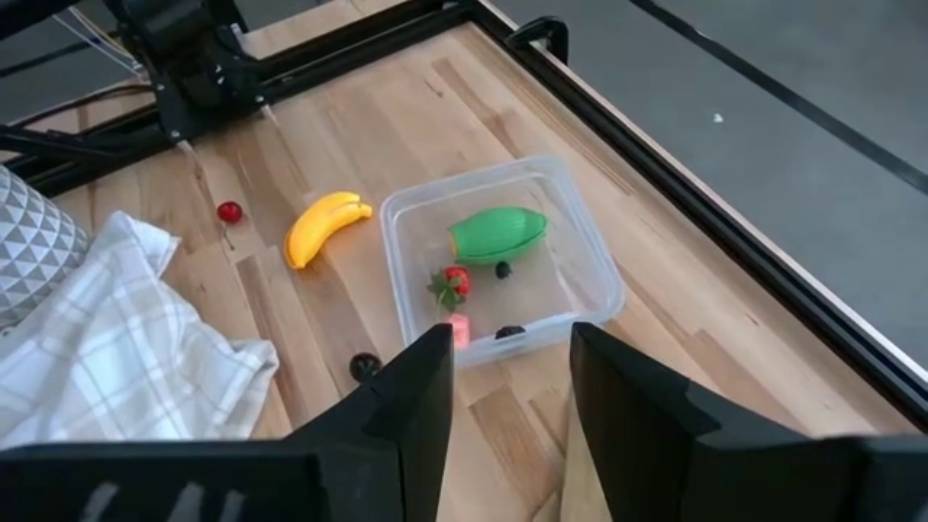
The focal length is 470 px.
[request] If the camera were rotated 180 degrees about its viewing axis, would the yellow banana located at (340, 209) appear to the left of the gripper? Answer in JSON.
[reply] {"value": "no"}
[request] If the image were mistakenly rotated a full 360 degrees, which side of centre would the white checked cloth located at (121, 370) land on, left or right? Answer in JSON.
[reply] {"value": "left"}
